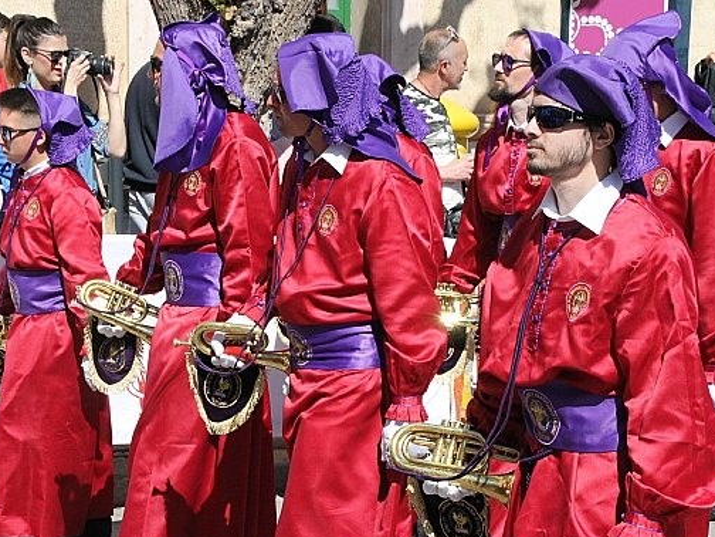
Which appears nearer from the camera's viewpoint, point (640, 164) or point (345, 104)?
point (640, 164)

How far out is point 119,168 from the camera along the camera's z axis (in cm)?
949

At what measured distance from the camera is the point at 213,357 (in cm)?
524

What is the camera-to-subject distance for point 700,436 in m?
3.68

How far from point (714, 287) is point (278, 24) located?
3041 mm

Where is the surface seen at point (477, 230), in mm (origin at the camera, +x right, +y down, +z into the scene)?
(471, -148, 6623)

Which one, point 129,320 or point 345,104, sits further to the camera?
point 129,320

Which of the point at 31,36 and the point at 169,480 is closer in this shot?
the point at 169,480

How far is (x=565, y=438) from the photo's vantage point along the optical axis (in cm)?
385

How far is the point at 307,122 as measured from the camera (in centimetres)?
500

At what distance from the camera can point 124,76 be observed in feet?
35.1

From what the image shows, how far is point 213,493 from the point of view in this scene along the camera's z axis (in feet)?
18.7

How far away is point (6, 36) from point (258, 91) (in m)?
1.40

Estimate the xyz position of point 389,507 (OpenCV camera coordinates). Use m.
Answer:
(0.09, 0.70, 4.91)

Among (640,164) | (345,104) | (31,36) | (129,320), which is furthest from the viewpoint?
(31,36)

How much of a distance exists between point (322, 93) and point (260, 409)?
4.37ft

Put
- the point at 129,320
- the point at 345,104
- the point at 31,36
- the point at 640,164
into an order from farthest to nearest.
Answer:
the point at 31,36 → the point at 129,320 → the point at 345,104 → the point at 640,164

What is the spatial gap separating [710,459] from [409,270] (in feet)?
4.19

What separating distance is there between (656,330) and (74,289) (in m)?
3.03

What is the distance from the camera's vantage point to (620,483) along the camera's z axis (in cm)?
381

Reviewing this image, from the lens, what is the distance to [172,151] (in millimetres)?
5533

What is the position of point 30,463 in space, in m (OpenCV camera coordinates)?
(-1.27, 0.76, 6.51)

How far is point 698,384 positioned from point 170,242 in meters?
2.47
